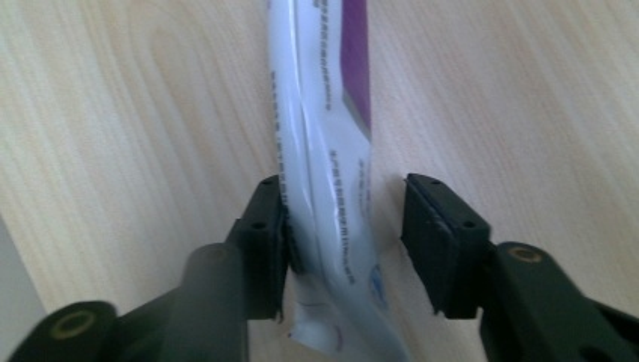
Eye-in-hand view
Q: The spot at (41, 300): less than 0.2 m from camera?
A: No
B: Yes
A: B
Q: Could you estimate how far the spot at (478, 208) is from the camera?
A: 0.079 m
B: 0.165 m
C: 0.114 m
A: C
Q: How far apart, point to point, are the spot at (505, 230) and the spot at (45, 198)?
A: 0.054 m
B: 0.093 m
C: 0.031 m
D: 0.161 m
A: D
